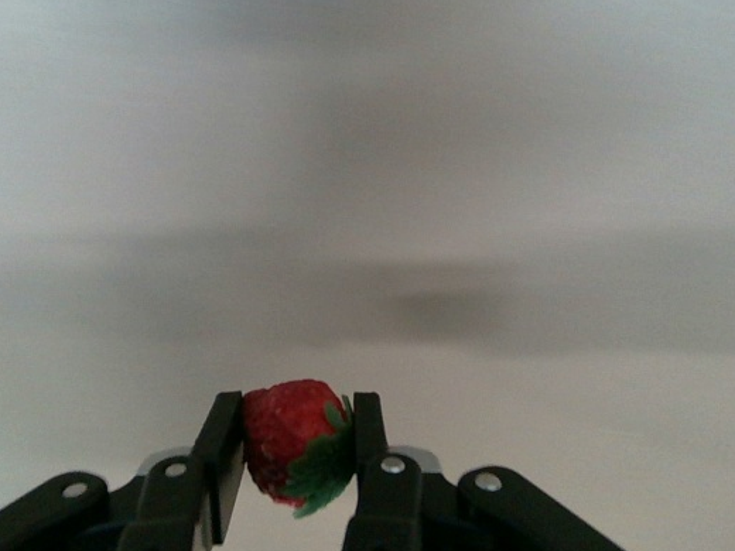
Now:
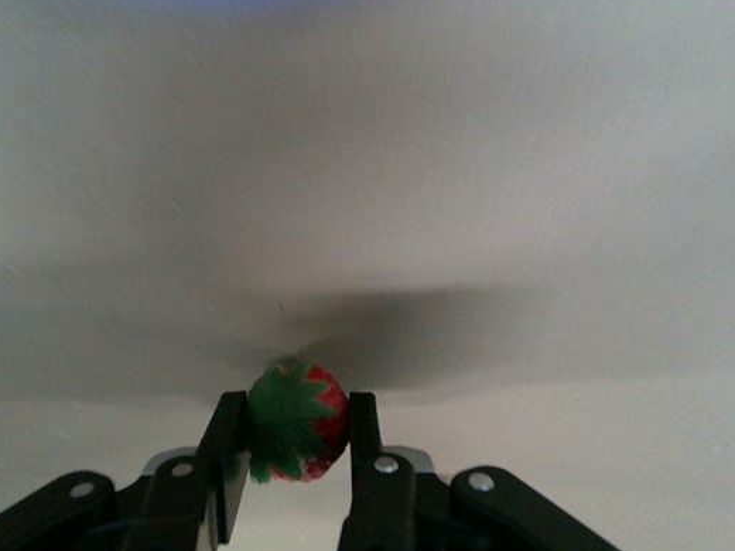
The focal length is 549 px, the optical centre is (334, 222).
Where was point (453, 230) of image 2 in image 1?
out of view
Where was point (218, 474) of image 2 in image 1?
on the gripper
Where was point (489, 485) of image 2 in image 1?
on the gripper
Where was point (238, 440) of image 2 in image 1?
on the gripper
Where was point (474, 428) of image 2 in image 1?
out of view
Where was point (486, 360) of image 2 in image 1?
out of view
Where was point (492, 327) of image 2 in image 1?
out of view
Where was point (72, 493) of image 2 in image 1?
on the gripper
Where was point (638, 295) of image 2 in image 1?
out of view
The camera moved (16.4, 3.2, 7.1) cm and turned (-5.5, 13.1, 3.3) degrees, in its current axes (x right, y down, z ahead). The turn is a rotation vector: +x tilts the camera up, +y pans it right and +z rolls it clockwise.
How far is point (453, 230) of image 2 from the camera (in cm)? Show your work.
Same point in image 1: out of view, so can't triangulate
Estimated depth ≈ 13.5 cm
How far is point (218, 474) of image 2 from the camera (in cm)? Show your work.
Same point in image 1: it moves with the camera, so can't triangulate
Estimated depth ≈ 12.3 cm
